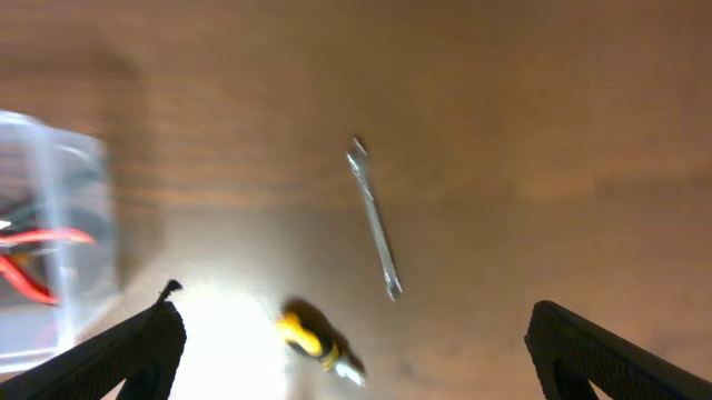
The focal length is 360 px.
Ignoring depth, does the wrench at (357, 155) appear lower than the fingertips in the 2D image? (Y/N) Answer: N.
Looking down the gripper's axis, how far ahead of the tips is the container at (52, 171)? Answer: 0.244 metres.
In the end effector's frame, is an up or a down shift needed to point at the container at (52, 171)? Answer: Down.
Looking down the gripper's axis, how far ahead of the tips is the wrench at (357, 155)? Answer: 0.286 metres.
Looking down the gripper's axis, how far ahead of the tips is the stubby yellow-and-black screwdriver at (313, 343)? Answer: 0.194 metres.
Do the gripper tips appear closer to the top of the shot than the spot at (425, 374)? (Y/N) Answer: Y.
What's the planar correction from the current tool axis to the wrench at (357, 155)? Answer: Right: 0.003 metres / down: 0.043 metres.
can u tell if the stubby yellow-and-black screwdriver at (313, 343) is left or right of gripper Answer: Left.
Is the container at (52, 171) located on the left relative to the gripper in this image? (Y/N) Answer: Y.
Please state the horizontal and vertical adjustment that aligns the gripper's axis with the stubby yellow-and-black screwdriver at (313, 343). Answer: Left: 0.041 metres / down: 0.209 metres.
